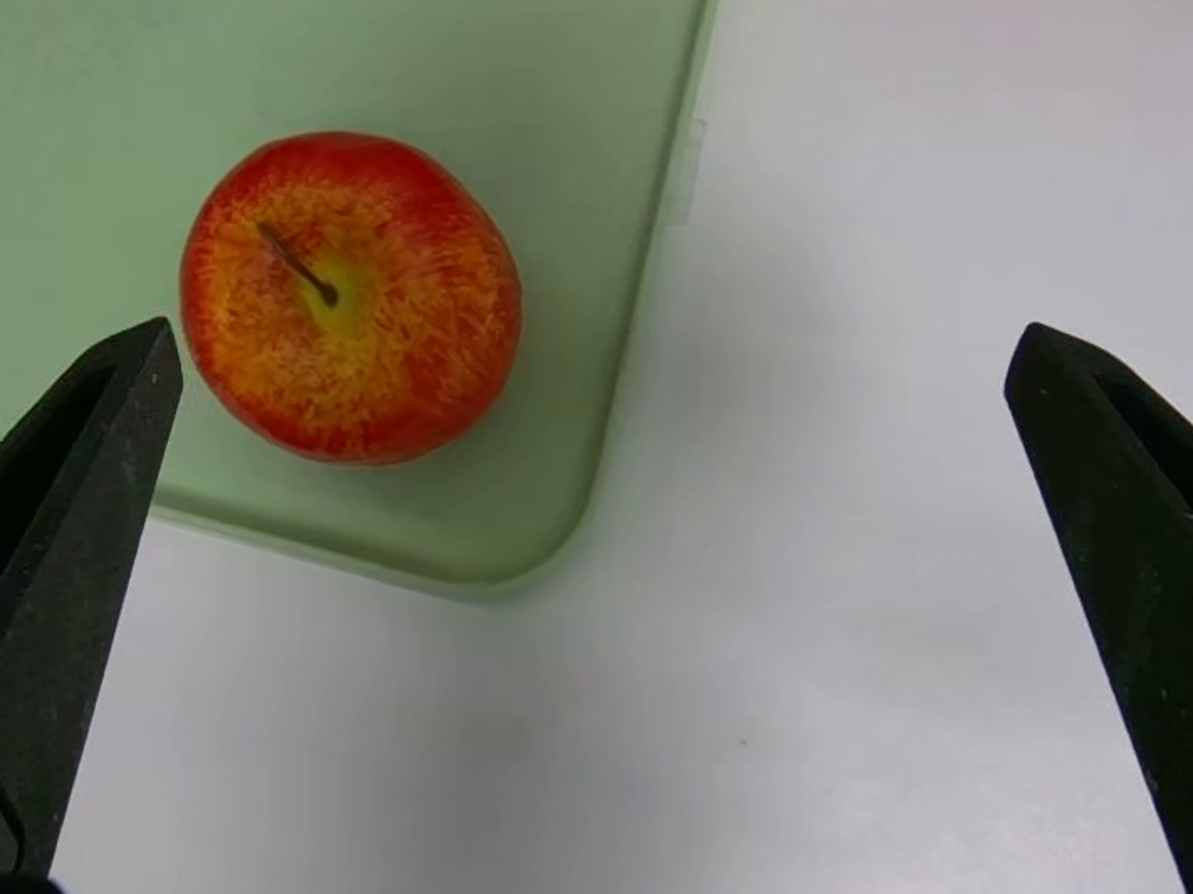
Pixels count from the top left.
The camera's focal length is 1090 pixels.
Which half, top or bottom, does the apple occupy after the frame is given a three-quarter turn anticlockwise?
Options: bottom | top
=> top
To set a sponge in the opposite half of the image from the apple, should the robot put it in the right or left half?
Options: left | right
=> right
